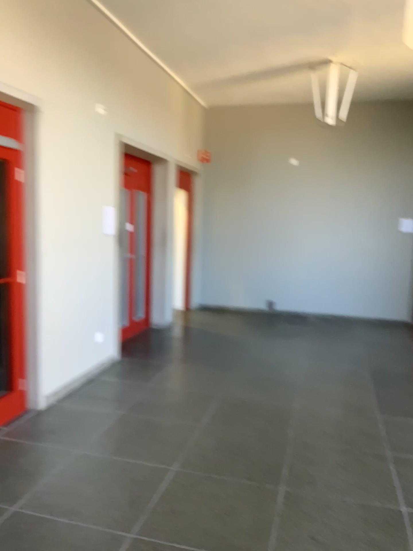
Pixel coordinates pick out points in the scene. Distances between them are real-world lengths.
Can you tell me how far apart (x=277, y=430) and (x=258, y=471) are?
63cm

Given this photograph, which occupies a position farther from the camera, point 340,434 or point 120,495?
point 340,434

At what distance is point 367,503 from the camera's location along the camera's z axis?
268 cm

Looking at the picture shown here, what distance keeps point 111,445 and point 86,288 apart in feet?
5.51

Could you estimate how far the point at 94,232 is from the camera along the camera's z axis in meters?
4.53

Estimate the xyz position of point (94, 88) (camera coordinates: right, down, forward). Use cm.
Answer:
(-104, -169, 433)

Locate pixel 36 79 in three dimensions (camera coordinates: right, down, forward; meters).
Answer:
(-1.27, -1.42, 3.48)

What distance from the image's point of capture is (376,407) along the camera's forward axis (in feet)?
13.4

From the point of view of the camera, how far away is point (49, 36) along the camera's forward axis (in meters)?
3.61

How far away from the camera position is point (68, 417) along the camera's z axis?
3635 millimetres

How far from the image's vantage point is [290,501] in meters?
2.67

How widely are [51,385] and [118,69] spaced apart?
10.4ft

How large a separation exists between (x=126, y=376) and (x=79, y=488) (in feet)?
6.34

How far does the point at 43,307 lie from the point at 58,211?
81 centimetres

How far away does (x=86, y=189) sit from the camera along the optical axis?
14.1 feet

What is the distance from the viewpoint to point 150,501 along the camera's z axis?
2.61 metres

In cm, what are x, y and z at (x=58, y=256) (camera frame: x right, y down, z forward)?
(-124, -11, 390)

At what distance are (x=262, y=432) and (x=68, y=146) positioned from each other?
282 centimetres

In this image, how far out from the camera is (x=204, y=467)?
118 inches
